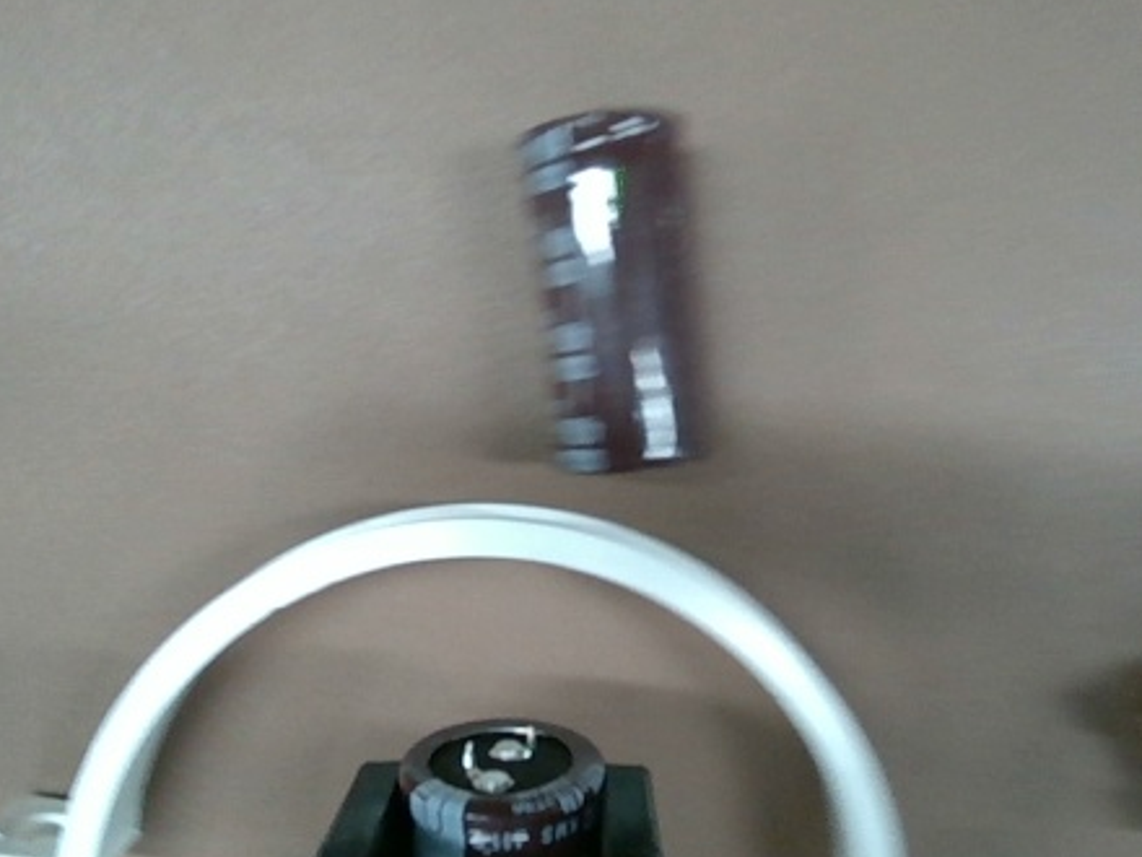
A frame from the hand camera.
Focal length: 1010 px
Operator: Would a 1 centimeter slot accommodate the electrolytic capacitor at (603, 170) widthwise? True or false?
Robot: false
Operator: Longest side of the electrolytic capacitor at (603, 170) — how long?
Robot: roughly 6.1 centimeters
Operator: Please report the distance between the lens and the white curved bracket.
Robot: roughly 19.4 centimeters
Operator: please estimate depth for the electrolytic capacitor at (603, 170)
Robot: roughly 17.2 centimeters
